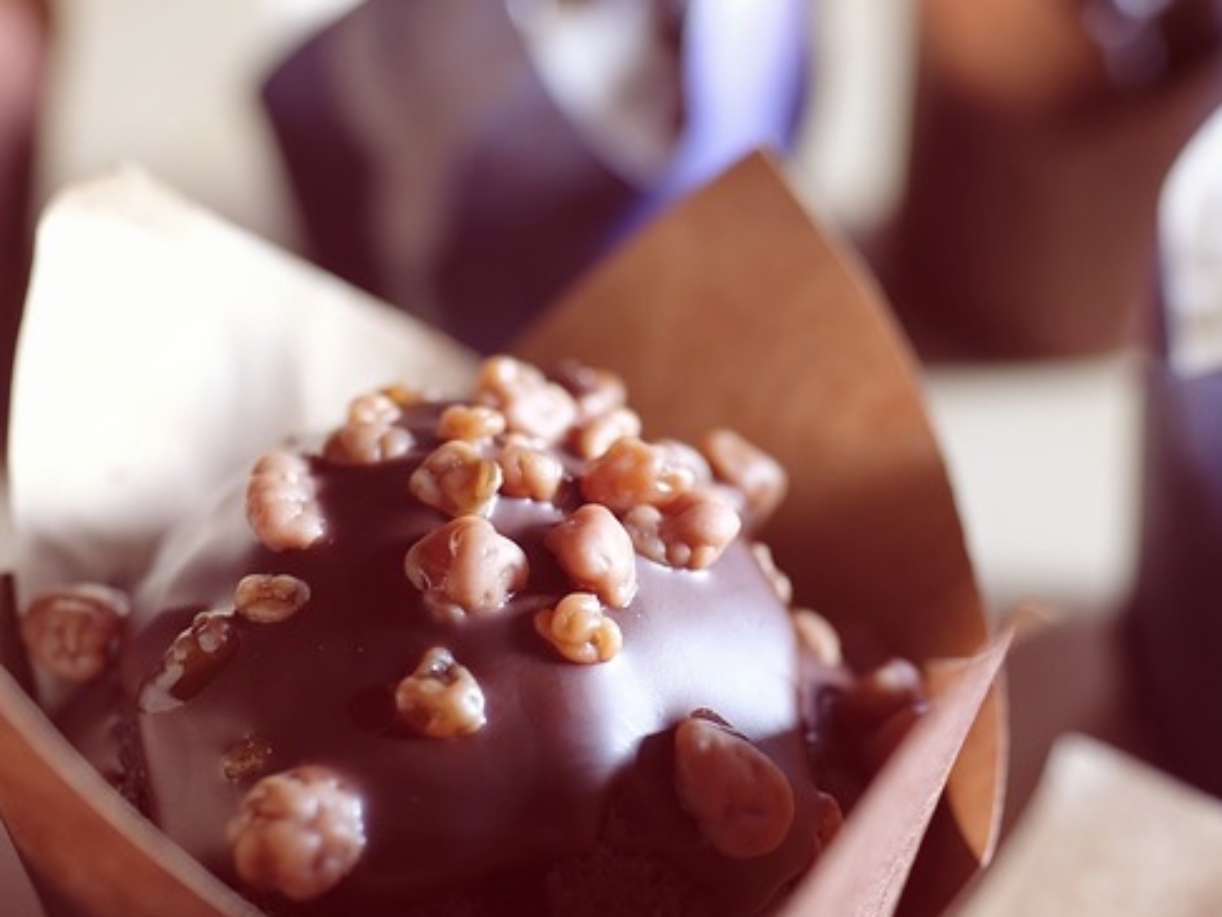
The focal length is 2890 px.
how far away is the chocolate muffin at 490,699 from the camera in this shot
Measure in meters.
It's 0.219 meters away.

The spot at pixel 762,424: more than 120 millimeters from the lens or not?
Yes

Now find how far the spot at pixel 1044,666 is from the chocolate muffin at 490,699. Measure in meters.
Approximately 0.112 meters.

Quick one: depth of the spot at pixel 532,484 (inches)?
9.1 inches.

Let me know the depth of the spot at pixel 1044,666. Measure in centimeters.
That's 31.3 centimeters.

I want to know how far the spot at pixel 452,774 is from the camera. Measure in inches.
That's 8.5 inches.

